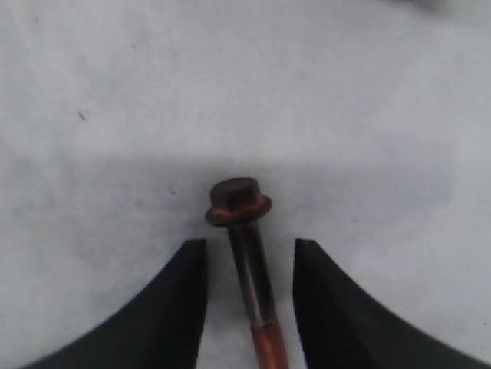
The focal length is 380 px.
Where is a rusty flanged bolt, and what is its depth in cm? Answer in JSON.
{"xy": [239, 203], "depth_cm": 11.0}
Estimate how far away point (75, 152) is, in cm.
10.9
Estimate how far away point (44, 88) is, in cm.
10.6
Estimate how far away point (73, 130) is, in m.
0.11
